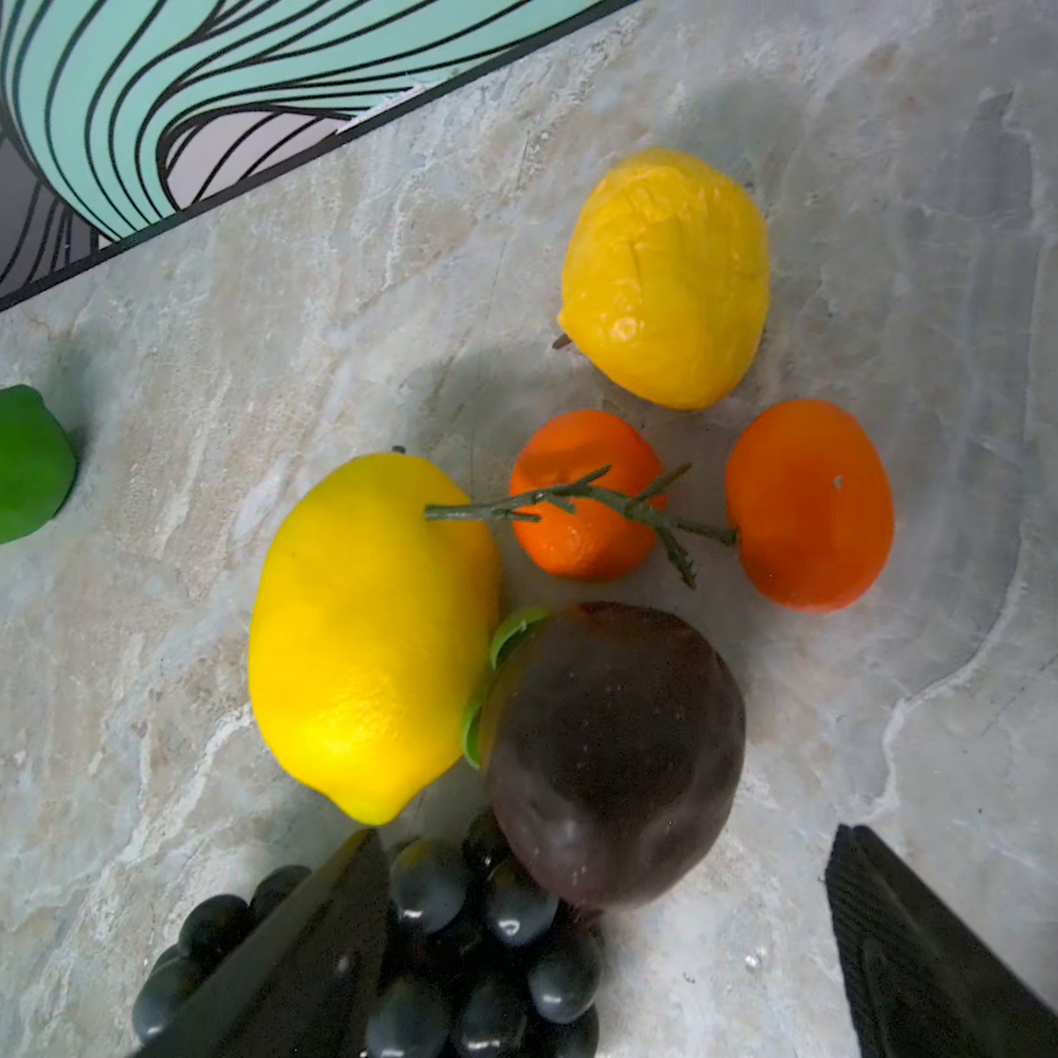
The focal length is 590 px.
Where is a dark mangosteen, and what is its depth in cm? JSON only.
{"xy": [614, 751], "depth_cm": 11.1}
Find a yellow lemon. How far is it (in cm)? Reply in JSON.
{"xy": [368, 632], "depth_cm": 14.4}
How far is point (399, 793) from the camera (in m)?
0.15
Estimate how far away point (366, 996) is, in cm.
9.1
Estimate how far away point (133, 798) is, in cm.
23.8
